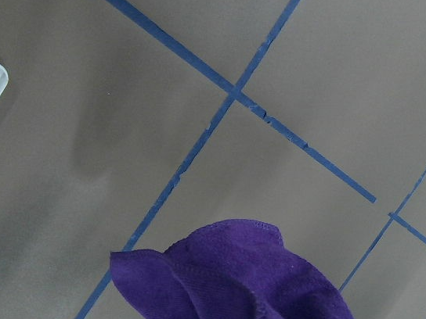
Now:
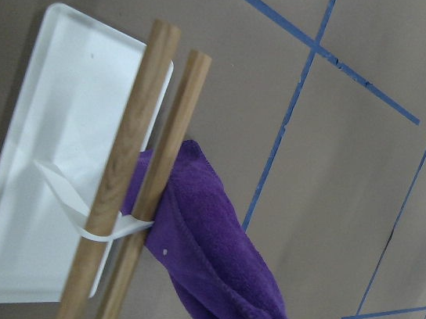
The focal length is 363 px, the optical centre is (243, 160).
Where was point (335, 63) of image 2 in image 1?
[262, 116]
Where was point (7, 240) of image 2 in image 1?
out of view
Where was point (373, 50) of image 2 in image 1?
[318, 110]
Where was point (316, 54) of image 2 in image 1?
[236, 101]
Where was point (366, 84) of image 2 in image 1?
[305, 146]
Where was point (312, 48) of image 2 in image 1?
[231, 94]
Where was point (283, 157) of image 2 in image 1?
[174, 209]
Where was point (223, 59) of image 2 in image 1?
[95, 85]
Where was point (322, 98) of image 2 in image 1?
[239, 152]
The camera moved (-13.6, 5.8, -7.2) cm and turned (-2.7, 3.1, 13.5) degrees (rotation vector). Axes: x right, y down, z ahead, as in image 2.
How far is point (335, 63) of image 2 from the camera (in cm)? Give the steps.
In image 1: (262, 116)
Lens distortion: small
With the camera's turn undone = (262, 116) rotated by (2.7, -3.1, -13.5) degrees = (230, 98)
Parallax in x = 230 - 335 = -105 px
Pixels from centre = 230 - 243 = -13 px
Depth = (focal length · move right - pixels from centre · move ahead) / parallax = (363 · (-13.6) - (-13) · (-7.2)) / (-105) = (-4936.8 - 93.6) / (-105) = -5030.4 / (-105) = 47.9 cm
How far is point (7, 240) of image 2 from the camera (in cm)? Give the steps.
In image 1: out of view, so can't triangulate
Depth by eye ≈ 29.8 cm
